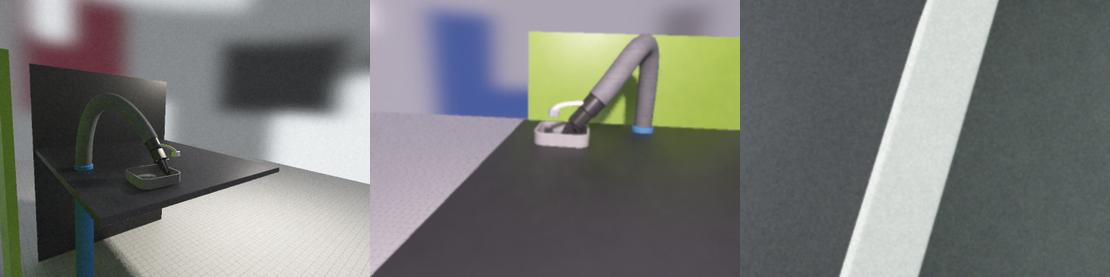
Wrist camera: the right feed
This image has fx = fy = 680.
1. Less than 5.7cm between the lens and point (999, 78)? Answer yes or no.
no
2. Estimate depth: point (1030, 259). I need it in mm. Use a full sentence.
Point (1030, 259) sits 99mm from the camera.
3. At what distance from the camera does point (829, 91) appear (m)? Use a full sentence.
Point (829, 91) has a depth from the camera of 0.102m.
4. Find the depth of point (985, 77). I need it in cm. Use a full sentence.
The depth of point (985, 77) is 10.1cm.
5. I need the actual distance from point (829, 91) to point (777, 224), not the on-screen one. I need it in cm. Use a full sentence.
Taking depth into account, point (829, 91) and point (777, 224) are 2.1cm apart.
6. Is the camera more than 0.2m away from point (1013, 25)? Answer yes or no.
no
